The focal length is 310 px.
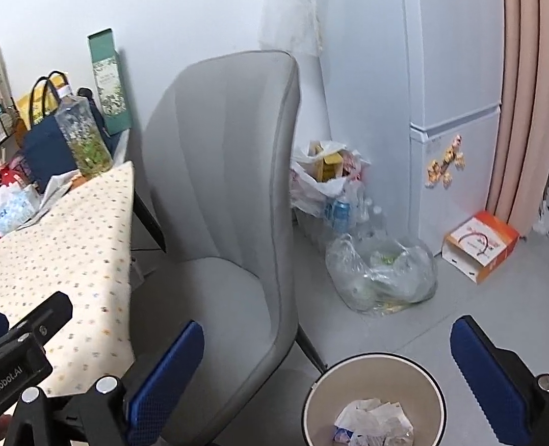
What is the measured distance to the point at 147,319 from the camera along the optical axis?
675mm

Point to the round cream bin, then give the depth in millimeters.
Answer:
(313, 395), 483 millimeters

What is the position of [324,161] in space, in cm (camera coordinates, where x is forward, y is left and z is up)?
(117.0, -18.7, 23.4)

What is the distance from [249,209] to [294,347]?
0.613 meters

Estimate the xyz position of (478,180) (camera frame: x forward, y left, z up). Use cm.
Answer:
(100.0, -76.6, 17.0)

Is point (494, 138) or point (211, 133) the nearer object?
point (211, 133)

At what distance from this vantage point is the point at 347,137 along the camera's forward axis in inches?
45.80

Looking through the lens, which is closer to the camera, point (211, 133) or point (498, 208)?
point (211, 133)

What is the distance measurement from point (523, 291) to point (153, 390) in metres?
1.259

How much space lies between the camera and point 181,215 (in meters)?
0.747

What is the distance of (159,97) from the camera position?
997 mm

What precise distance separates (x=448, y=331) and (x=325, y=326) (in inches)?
16.74

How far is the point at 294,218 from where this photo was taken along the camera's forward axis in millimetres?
1478

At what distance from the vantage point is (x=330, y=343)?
0.979 m

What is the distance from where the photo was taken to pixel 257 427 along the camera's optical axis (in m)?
0.807

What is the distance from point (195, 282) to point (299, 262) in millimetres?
630

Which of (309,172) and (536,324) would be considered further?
(309,172)

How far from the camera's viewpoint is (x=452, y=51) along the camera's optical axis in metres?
0.658
